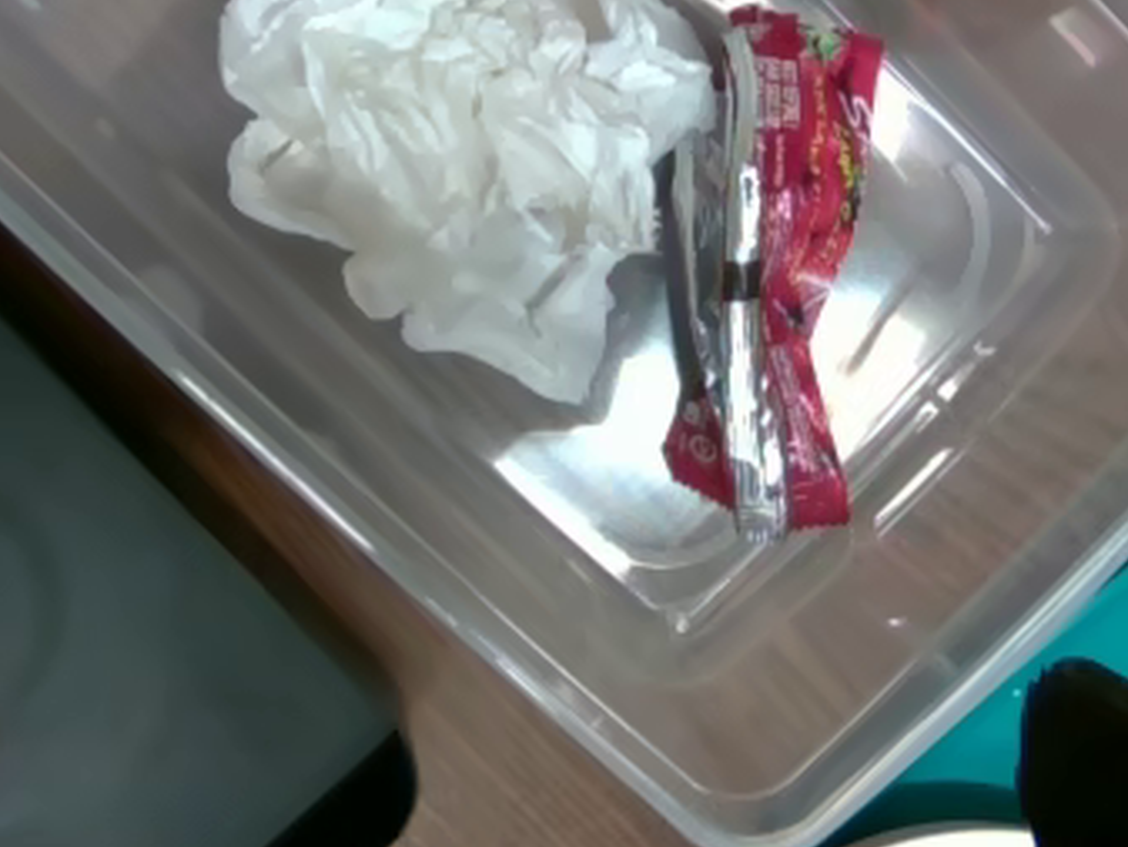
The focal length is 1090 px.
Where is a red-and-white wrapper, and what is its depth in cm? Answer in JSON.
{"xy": [781, 215], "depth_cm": 27.8}
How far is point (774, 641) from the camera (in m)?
0.320
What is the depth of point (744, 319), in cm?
27.5
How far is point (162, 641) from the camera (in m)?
0.319
